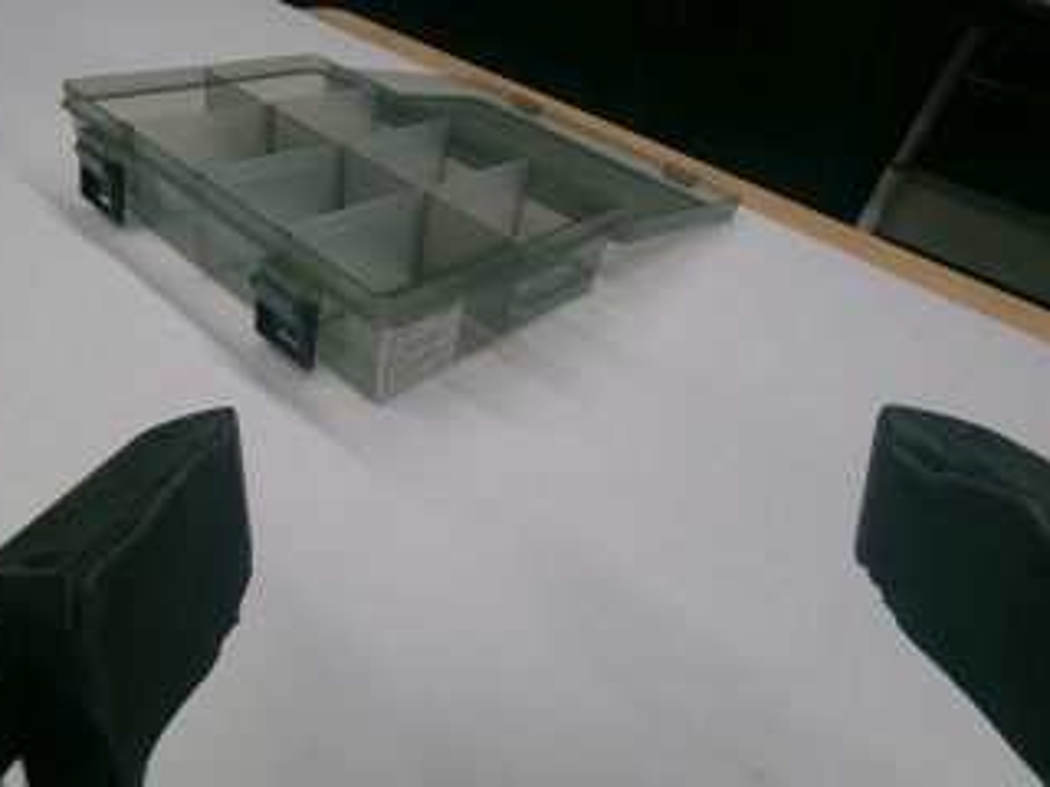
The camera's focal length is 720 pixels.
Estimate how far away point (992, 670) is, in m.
0.072
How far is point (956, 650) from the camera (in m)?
0.077
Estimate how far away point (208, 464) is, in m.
0.080
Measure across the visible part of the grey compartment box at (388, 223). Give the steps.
Physical size ≈ 21.7 cm
Edge pixels: (67, 82), (563, 300)
Size in pixels = sqrt((563 - 67)^2 + (300 - 82)^2) = 542 px
